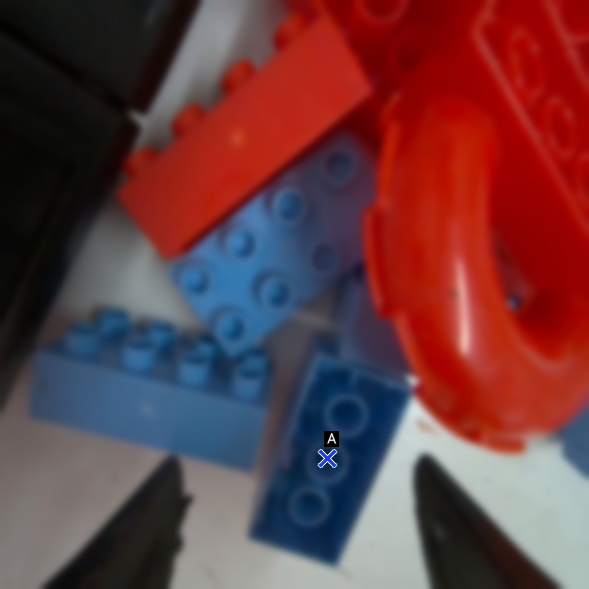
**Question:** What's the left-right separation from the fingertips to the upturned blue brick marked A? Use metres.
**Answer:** 0.010 m right.

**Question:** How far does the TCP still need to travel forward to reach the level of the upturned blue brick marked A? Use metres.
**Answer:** 0.012 m.

